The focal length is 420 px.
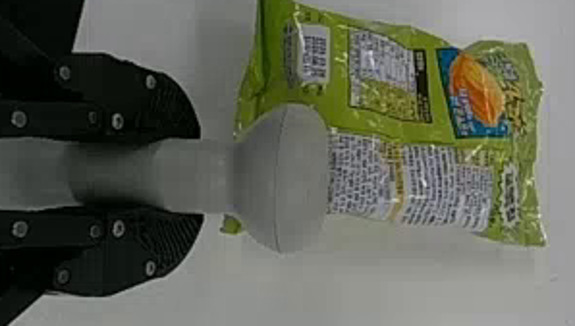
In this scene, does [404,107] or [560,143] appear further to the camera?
[560,143]

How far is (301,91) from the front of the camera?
255mm

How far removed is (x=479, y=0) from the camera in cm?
36.6

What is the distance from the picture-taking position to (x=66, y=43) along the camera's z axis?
0.928 feet

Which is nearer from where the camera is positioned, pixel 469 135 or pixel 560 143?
pixel 469 135

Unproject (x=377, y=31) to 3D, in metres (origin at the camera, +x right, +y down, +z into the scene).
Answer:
(0.061, -0.089, 0.280)

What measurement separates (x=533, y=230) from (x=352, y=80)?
0.185 metres

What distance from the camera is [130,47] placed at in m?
0.292

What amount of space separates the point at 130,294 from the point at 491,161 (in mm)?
251

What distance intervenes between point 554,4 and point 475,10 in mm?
99

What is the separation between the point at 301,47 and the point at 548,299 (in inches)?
11.19

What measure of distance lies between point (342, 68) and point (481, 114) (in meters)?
0.107

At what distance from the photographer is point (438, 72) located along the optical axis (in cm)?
28.8

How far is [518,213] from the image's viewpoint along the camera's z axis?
0.979ft

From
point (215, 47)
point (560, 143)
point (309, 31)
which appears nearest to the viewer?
point (309, 31)

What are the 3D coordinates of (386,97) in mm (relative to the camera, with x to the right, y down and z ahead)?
(65, -43, 269)

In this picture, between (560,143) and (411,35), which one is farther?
(560,143)

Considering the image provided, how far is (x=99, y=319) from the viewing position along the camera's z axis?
0.257 meters

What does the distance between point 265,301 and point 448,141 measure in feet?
0.532

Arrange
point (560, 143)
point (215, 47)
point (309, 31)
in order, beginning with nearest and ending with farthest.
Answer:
1. point (309, 31)
2. point (215, 47)
3. point (560, 143)

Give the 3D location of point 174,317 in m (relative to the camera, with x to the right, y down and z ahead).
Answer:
(-0.069, 0.096, 0.265)

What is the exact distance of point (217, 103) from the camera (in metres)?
0.297

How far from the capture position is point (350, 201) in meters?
0.248
